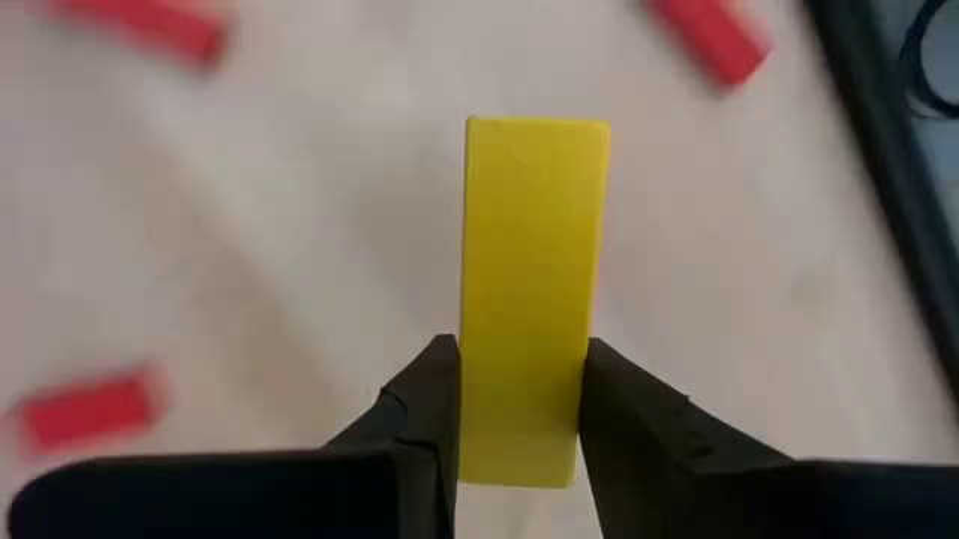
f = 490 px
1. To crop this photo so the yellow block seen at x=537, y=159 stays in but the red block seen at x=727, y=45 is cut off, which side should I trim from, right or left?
Right.
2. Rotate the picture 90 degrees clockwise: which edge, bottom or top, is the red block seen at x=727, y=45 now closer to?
Bottom.
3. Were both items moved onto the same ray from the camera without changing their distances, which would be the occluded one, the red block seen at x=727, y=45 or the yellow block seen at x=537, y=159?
The red block.
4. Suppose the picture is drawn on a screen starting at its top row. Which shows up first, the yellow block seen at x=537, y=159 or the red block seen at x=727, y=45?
The red block.
